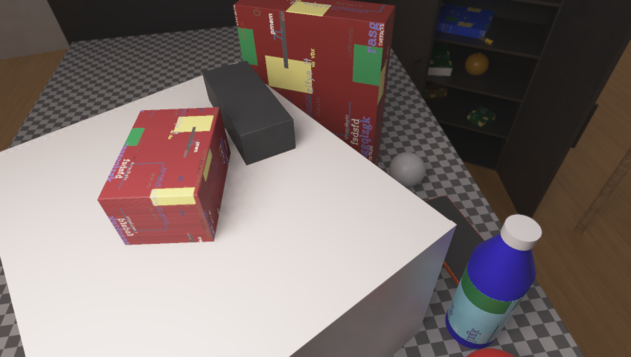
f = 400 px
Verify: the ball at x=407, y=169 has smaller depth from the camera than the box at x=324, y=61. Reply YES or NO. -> NO
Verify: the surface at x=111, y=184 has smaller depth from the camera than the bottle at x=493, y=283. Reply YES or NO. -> YES
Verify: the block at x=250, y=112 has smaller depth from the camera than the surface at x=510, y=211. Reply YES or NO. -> YES
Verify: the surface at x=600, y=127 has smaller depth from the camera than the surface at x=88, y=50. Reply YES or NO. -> NO
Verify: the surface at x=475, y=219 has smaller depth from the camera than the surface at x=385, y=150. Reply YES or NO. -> YES
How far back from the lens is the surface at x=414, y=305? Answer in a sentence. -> It's 39.3 cm away.
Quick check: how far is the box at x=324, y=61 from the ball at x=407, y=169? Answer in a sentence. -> I'd say 21.3 cm.
